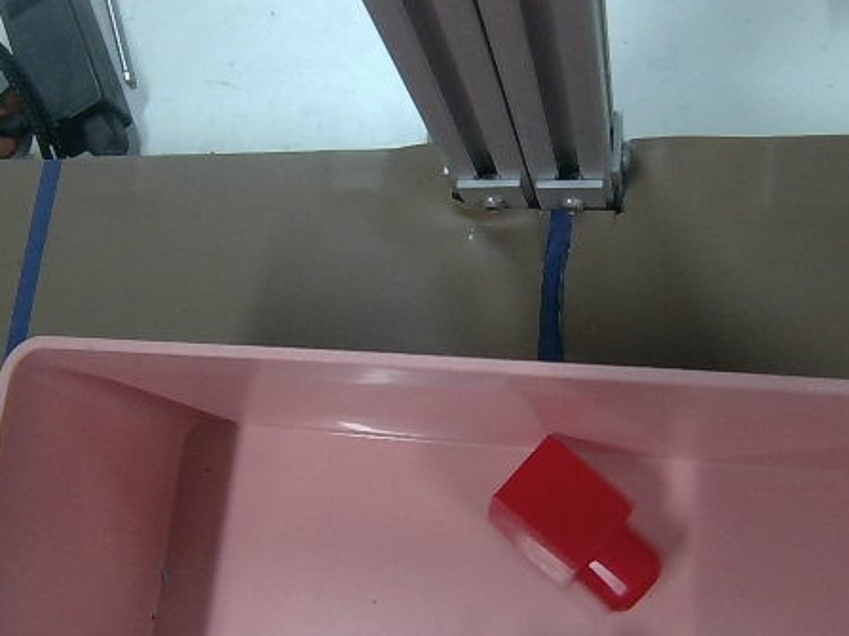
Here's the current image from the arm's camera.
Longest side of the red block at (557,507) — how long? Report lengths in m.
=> 0.060 m
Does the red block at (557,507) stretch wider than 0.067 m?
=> No
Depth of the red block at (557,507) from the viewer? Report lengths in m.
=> 0.303 m
